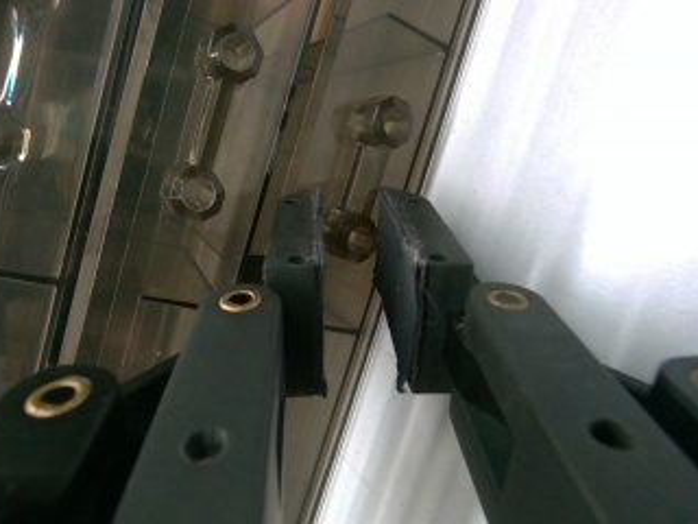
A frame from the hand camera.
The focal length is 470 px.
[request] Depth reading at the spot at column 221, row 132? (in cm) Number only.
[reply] 8.9
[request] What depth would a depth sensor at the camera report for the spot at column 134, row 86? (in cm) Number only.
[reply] 8.1
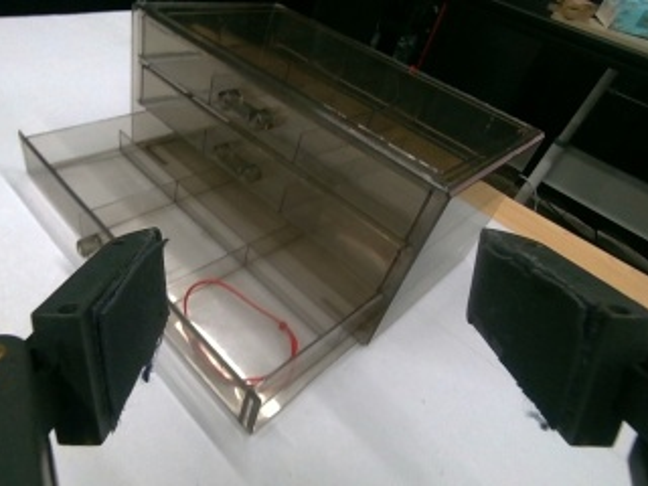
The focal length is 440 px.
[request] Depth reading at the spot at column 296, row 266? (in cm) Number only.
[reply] 25.4
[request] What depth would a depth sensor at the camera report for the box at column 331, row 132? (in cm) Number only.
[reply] 21.0
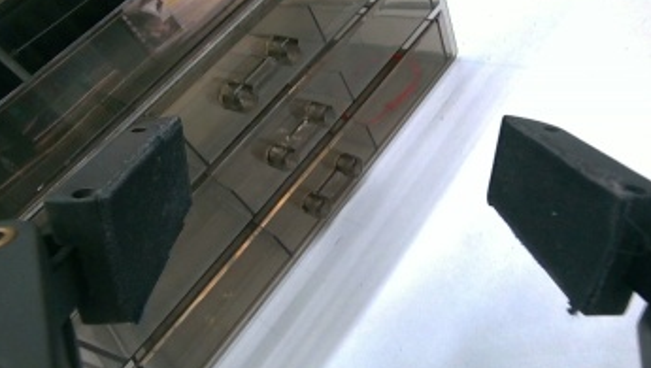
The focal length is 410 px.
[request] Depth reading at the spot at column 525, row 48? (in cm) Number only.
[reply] 22.3
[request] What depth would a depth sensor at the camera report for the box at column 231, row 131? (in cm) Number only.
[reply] 15.2
